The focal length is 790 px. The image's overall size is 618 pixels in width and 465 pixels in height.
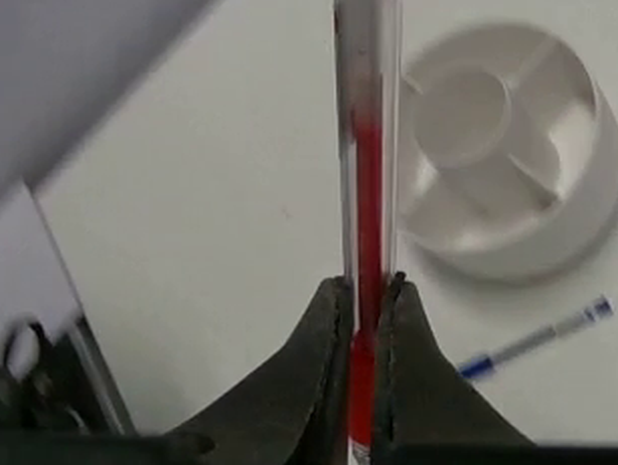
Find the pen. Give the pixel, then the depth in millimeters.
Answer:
(369, 101), 106 millimeters

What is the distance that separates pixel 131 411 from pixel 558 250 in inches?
15.23

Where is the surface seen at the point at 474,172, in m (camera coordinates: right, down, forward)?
(0.094, -0.034, 0.442)

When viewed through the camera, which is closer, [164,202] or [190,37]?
[164,202]

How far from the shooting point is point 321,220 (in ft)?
2.038

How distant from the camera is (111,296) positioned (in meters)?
0.728

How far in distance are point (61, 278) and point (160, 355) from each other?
0.516 feet

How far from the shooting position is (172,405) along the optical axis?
2.129 feet

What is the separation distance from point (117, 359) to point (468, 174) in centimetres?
38.5

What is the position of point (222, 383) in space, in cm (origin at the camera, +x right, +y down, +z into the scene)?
(-6.5, 11.7, 62.6)

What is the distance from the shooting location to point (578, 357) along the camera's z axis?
475mm

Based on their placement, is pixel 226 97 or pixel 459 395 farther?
pixel 226 97

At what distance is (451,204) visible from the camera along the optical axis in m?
0.477

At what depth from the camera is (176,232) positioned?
0.708 meters

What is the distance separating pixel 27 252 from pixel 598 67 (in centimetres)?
57.1

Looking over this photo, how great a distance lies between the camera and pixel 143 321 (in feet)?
2.284

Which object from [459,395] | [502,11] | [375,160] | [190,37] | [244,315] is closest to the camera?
[459,395]

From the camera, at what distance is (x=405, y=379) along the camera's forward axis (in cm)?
9.5

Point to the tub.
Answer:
(506, 145)
